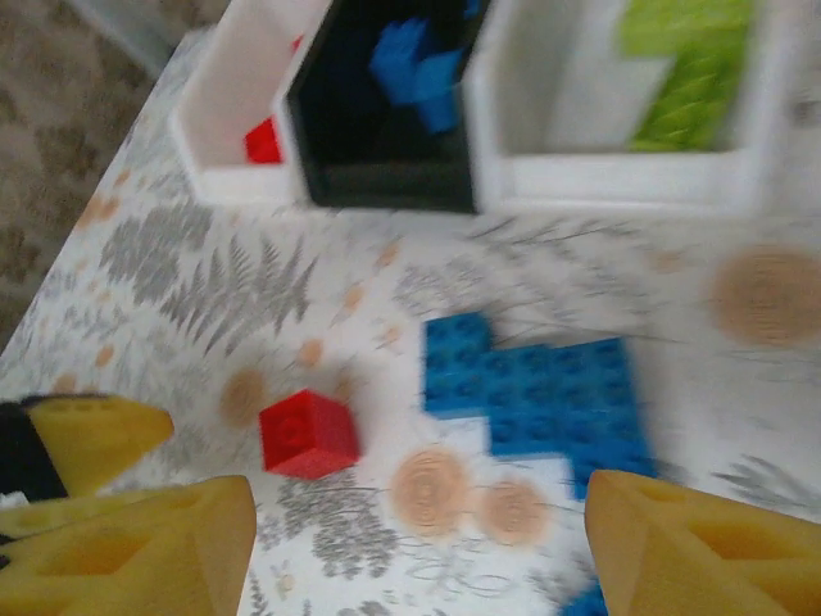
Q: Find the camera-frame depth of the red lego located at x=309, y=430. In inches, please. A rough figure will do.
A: Roughly 10in.
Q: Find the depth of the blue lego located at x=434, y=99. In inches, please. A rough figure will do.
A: Roughly 12in.
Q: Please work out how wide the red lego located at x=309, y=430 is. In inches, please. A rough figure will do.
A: About 2in, judging by the image.
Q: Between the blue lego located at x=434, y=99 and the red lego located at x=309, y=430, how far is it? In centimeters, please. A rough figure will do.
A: Looks like 21cm.
